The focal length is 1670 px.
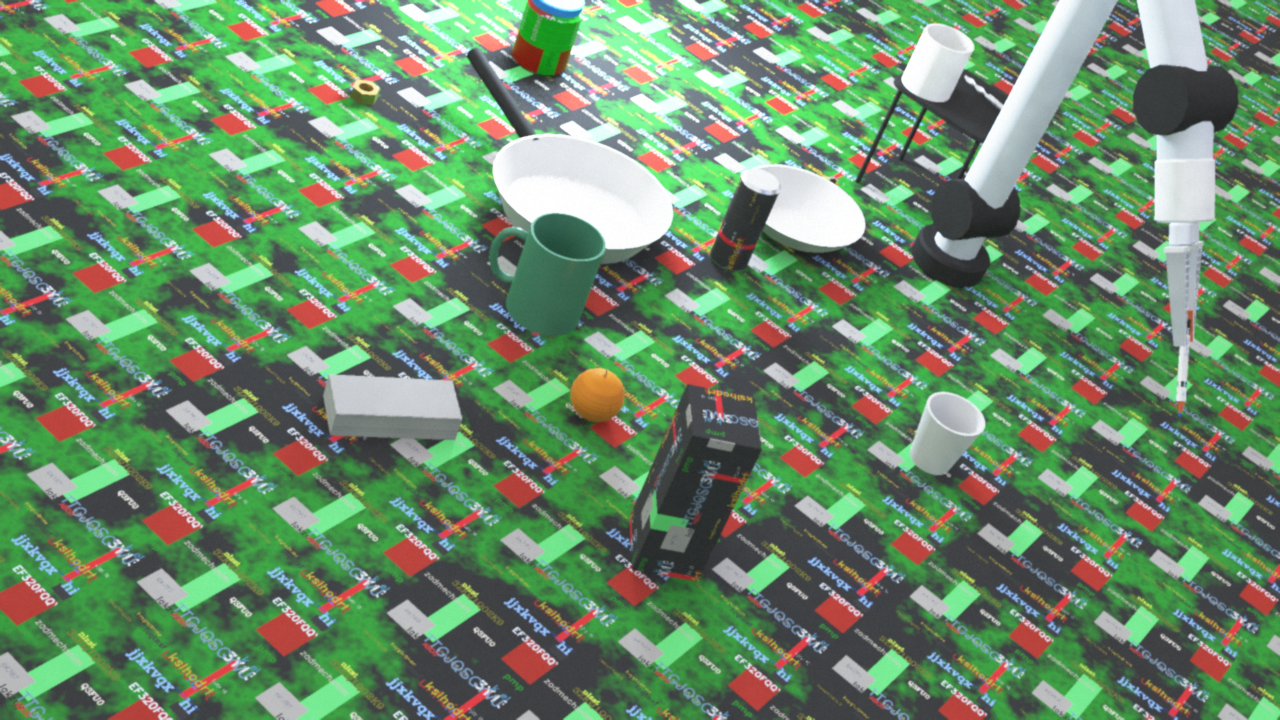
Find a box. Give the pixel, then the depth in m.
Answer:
[694,482], 1.643 m

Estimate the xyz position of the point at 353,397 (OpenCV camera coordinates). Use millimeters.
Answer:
(-299, 39, 1741)

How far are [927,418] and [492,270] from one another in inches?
21.35

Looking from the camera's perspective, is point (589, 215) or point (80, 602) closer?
point (80, 602)

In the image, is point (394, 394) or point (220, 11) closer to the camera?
point (394, 394)

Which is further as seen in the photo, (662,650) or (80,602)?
(662,650)

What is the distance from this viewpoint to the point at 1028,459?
2.077 m

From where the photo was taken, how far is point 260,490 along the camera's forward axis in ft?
5.409

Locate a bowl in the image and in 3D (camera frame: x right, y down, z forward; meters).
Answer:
(811, 212), at (0.241, -0.208, 2.347)

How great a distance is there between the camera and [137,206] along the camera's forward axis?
1.919 m

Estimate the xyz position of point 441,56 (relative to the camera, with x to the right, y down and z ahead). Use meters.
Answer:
(-0.283, -0.432, 2.374)

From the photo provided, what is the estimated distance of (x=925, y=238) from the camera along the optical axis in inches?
91.91

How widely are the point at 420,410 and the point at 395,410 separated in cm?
2.7

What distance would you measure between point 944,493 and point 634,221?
21.65 inches

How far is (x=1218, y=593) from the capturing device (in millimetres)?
1991

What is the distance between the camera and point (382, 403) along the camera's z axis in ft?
5.734

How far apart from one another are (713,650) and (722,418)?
23.7 cm

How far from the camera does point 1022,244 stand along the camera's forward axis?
2.477m

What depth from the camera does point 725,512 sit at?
1673 millimetres
